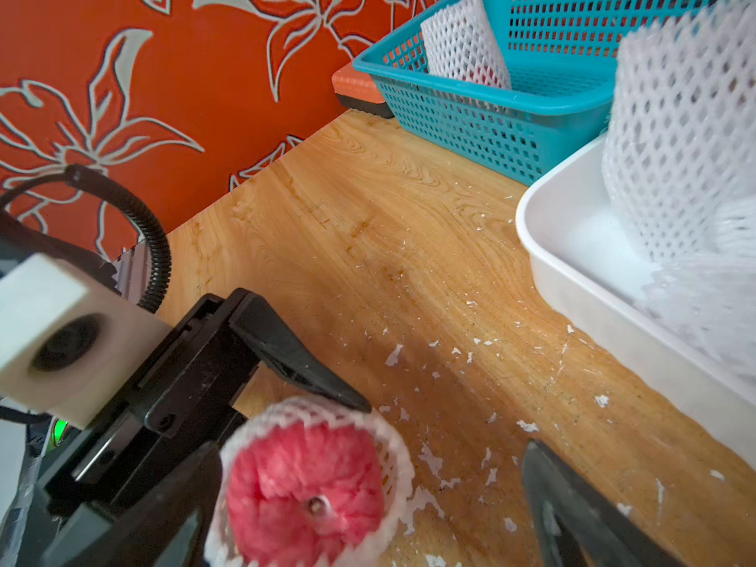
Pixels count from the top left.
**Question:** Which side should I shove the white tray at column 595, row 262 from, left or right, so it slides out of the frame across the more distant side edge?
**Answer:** right

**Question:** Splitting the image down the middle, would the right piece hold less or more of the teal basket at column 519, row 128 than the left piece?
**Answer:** more

